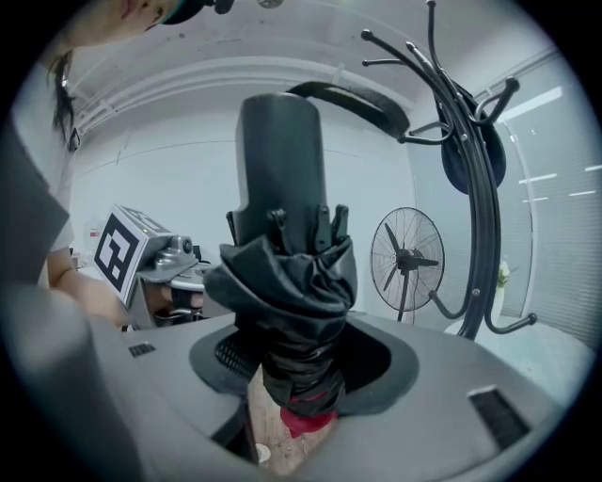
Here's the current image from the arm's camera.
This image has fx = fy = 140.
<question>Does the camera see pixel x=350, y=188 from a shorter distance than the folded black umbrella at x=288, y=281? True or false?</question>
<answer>False</answer>
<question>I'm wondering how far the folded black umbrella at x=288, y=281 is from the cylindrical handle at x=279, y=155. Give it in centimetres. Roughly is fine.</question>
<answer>~6 cm</answer>
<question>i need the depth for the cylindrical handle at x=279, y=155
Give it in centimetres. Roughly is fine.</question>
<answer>~7 cm</answer>
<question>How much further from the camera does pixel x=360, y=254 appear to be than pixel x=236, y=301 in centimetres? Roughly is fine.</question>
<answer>~141 cm</answer>
